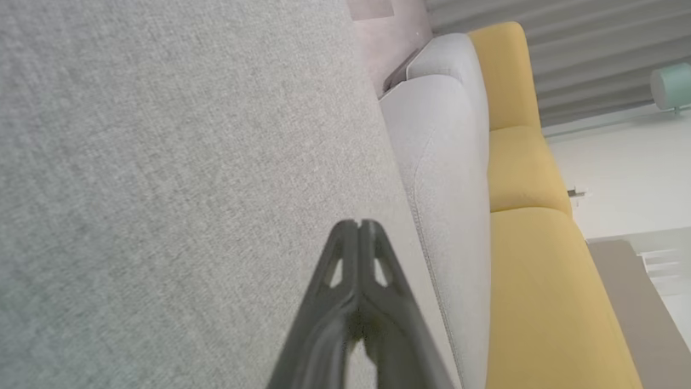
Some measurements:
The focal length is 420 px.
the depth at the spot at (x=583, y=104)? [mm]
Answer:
3318 mm
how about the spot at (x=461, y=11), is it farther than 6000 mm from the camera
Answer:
No
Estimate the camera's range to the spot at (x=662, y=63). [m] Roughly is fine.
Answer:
3.05 m
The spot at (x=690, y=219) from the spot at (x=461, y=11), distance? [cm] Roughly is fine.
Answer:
229 cm
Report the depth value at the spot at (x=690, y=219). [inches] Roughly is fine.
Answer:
68 in
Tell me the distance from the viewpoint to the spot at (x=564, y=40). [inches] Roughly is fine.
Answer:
125 in
